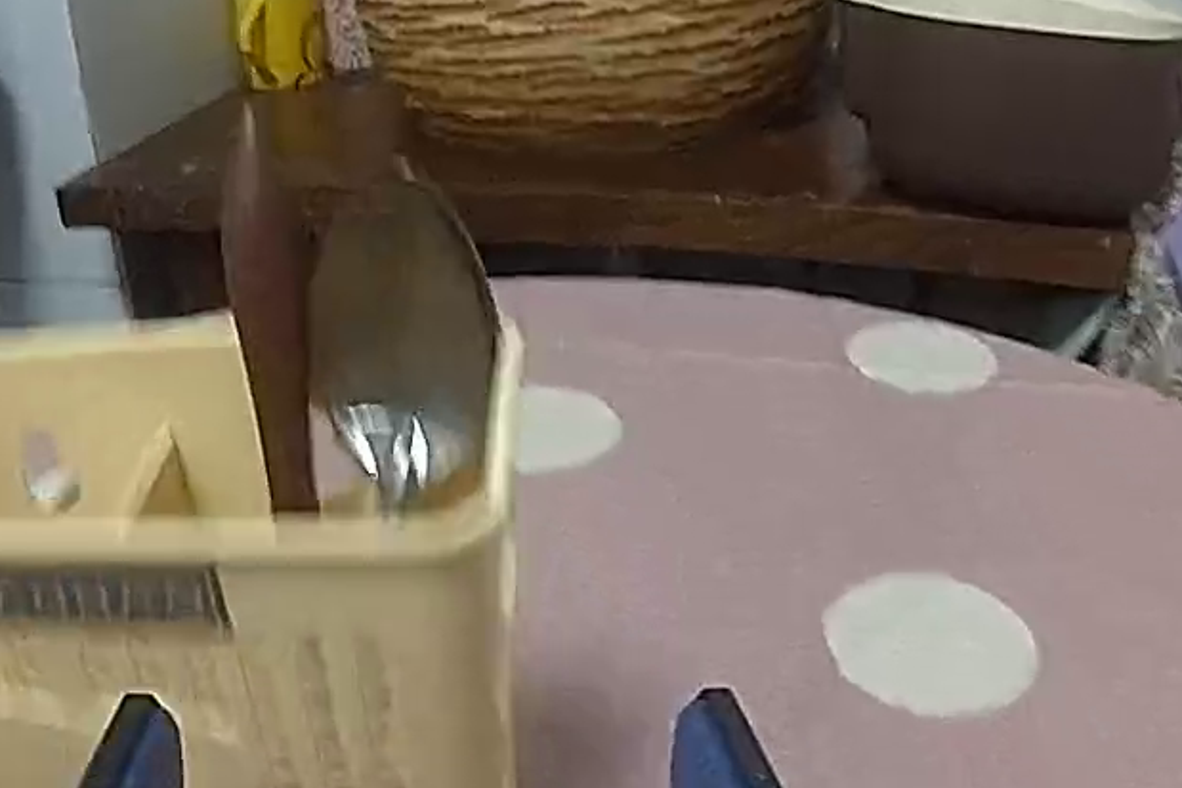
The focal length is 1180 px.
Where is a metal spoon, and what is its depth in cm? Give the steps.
Location: (398, 302)
Edges: (310, 341), (497, 341)
Size in pixels = 497 − 310 = 187 px
True size ≈ 3.4 cm
Depth = focal length × true size / size in pixels = 1180 × 3.4 / 187 = 21.5 cm
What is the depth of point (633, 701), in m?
0.339
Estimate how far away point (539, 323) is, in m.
0.575
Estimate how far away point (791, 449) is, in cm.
45.1
